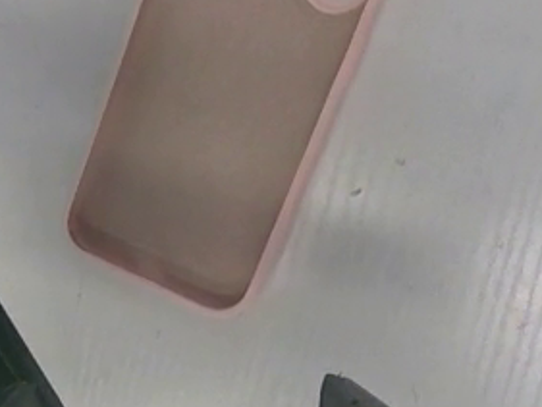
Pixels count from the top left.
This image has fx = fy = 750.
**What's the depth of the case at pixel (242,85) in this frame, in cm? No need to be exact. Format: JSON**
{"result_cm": 26}

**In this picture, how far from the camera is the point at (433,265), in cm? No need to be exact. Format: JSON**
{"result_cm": 25}

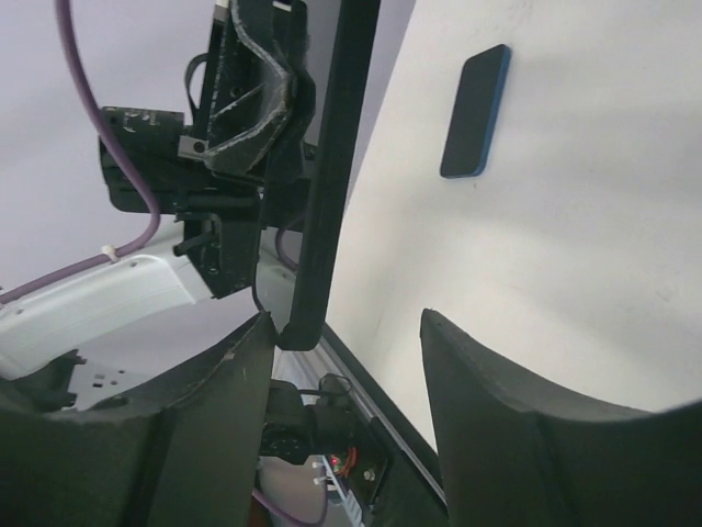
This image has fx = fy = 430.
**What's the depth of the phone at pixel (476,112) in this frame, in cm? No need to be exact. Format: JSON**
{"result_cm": 48}

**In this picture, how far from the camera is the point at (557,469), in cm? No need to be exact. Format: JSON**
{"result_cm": 5}

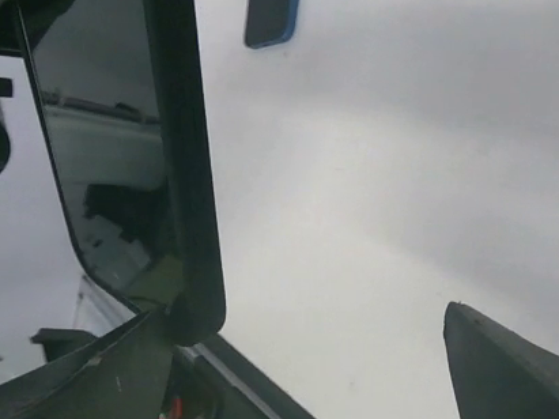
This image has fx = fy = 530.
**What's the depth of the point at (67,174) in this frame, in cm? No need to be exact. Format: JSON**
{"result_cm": 17}

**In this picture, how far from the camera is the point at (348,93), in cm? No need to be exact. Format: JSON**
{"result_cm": 41}

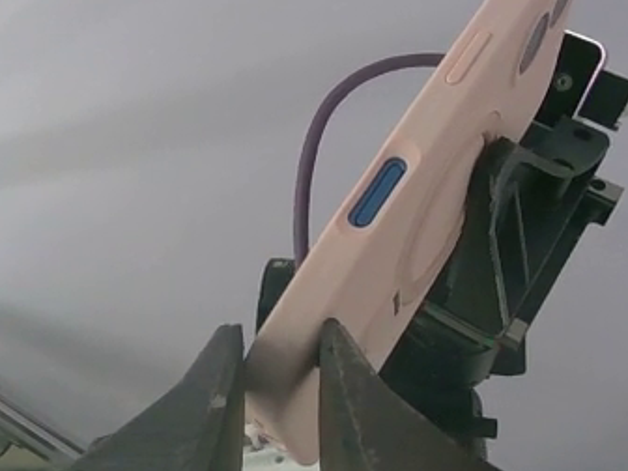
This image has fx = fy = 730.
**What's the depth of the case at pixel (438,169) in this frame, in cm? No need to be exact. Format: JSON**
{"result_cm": 16}

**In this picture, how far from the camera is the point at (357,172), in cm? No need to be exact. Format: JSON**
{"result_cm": 67}

